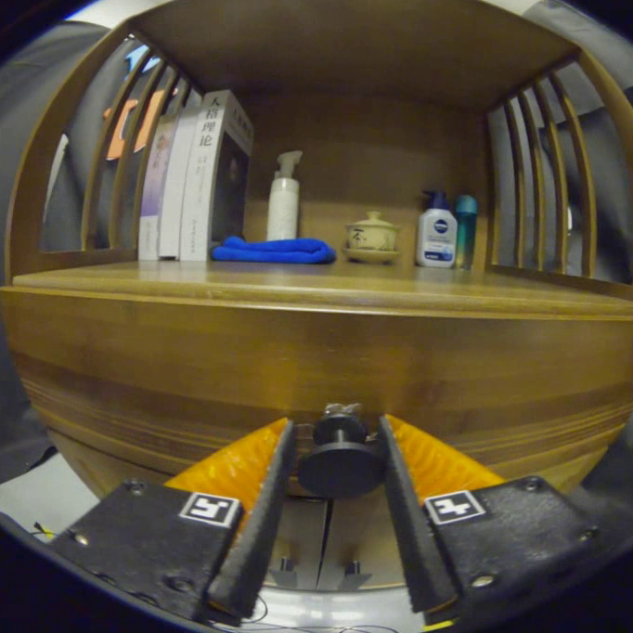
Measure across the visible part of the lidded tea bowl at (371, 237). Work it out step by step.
Real size ≈ 6.9 cm
Edge pixels: (346, 235), (396, 238)
Apparent size = √((396 - 346)² + (238 - 235)²) = 50 px
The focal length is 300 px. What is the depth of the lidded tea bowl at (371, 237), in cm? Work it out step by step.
Depth = focal length · real size / apparent size = 300 · 6.9 / 50 = 41.4 cm
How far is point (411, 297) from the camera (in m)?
0.131
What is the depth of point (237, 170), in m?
0.383
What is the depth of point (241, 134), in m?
0.364
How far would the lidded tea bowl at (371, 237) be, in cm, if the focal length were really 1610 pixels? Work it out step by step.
Depth = focal length · real size / apparent size = 1610 · 6.9 / 50 = 222.2 cm
